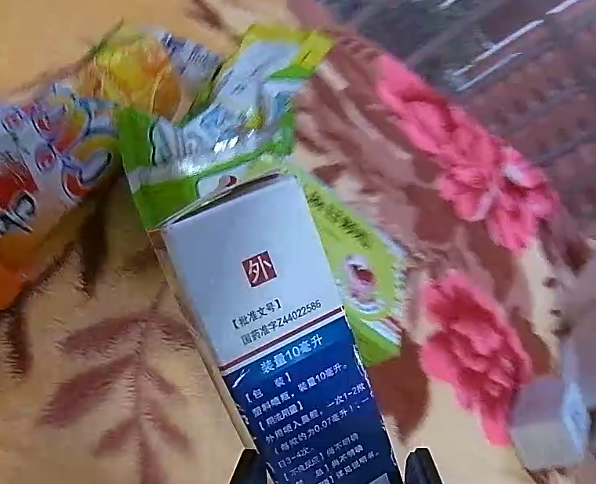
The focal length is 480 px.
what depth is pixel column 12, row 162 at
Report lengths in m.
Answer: Around 0.163m.
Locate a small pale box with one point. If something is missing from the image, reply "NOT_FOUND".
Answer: column 551, row 424
